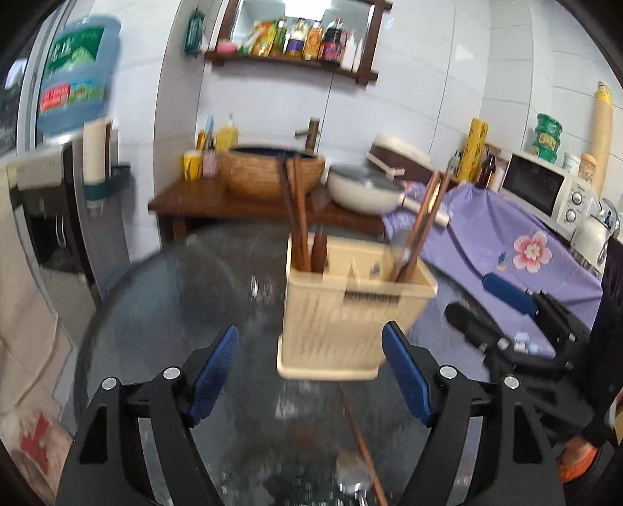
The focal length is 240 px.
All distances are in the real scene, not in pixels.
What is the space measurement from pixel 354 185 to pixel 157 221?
0.699m

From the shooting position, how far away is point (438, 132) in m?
1.026

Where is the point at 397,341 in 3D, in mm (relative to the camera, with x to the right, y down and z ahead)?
(36, 33, 91)

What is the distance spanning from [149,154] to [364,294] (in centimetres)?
79.7

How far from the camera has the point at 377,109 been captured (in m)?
0.952

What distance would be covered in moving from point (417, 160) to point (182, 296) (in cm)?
98.9

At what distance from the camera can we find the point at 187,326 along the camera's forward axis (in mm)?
302

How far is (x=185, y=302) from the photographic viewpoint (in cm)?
33.9

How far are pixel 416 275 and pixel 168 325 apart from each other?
336 mm

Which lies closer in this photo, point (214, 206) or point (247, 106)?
point (214, 206)

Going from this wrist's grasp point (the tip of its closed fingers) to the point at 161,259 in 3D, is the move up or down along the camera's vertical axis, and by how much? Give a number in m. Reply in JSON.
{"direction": "up", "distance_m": 0.039}

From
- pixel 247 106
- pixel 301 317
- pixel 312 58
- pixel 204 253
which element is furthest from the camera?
pixel 247 106

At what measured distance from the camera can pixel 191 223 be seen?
73.9cm

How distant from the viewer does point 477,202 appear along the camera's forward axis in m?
0.851

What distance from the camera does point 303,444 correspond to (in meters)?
0.199

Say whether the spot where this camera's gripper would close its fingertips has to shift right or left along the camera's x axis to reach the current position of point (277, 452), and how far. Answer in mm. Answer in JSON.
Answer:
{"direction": "left", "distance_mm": 35}

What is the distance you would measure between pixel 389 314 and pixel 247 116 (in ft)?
3.489

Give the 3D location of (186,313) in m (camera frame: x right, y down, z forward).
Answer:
(-0.189, 0.078, 0.322)

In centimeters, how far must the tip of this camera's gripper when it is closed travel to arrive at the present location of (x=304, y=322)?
8.8

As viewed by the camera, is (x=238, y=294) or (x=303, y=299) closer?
(x=303, y=299)

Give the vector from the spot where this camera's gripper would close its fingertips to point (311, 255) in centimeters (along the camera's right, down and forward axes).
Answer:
(0.1, -4.1, 11.2)

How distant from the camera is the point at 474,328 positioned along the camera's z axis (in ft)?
0.350

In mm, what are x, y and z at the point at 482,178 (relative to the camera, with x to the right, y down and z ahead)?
(802, -392, 857)

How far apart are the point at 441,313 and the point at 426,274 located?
0.262 m

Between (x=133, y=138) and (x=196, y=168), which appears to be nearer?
(x=133, y=138)

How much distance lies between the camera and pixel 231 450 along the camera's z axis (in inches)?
7.01

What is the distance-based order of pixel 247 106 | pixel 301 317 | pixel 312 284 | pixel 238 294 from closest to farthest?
pixel 312 284
pixel 301 317
pixel 238 294
pixel 247 106
